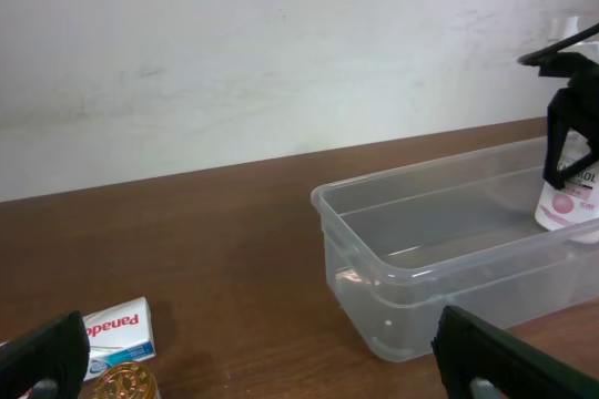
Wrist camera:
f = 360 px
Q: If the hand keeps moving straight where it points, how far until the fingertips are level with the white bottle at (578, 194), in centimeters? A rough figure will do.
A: Along the tool axis, the white bottle at (578, 194) sits beyond the tool tip by 24 centimetres.
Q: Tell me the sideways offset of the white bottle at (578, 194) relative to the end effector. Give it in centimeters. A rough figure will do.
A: The lateral move that lines the hand up with the white bottle at (578, 194) is 30 centimetres right.
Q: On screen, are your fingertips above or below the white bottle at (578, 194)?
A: In the picture, the fingertips are below the white bottle at (578, 194).
